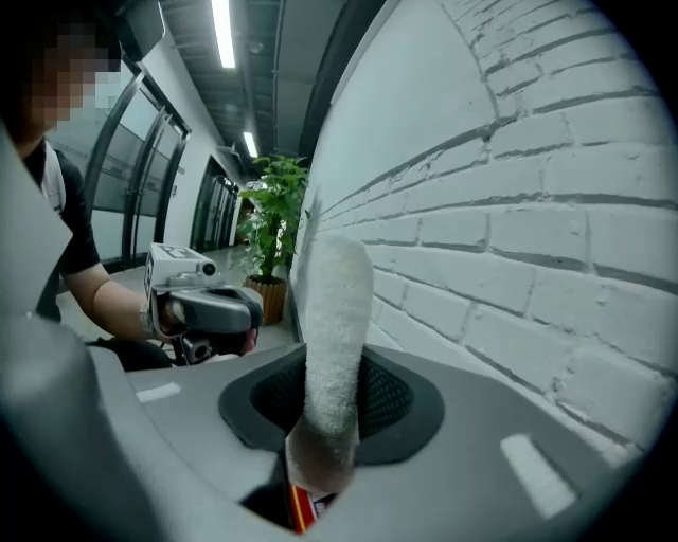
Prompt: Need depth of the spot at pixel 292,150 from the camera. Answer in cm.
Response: Its depth is about 305.7 cm.

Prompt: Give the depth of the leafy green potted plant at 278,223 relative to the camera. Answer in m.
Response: Roughly 1.279 m.

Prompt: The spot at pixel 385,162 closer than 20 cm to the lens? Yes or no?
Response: no

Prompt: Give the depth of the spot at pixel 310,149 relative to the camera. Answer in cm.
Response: About 306.8 cm.

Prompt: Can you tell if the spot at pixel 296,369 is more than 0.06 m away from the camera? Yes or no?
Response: yes

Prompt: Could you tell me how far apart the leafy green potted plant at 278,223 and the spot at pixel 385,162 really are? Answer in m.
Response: About 1.093 m, straight-line.

